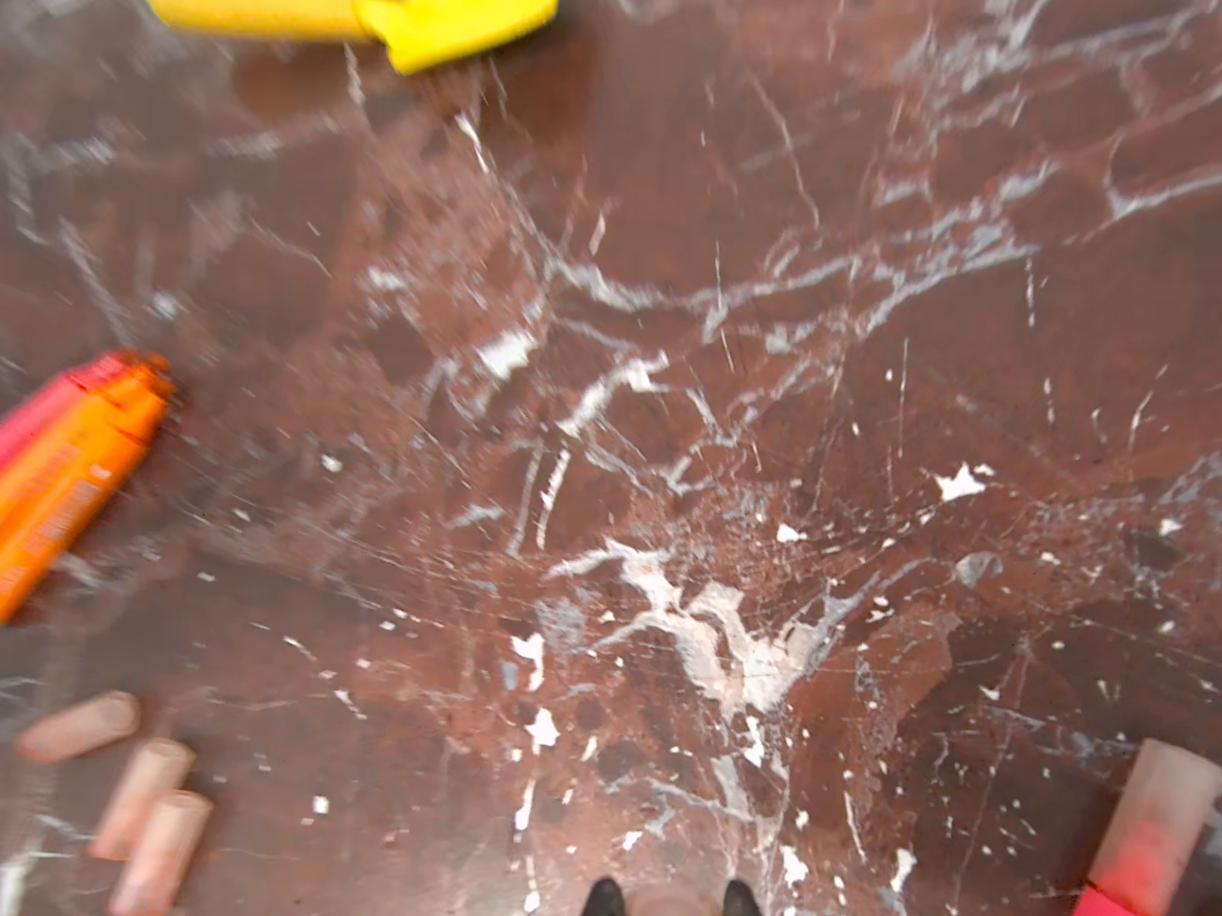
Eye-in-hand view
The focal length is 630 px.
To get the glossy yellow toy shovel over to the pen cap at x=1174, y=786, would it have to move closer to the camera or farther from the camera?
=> closer
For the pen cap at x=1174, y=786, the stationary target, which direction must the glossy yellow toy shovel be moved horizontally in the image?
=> right
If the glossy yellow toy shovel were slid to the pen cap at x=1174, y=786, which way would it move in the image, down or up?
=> down
